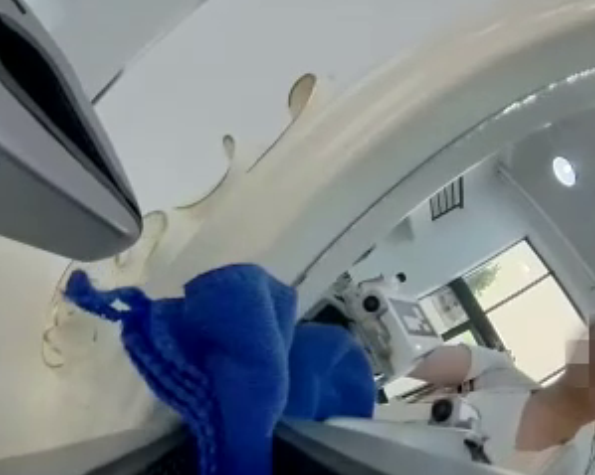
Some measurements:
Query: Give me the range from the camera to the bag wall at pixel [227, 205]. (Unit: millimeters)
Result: Not in the image.
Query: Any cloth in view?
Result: Yep.
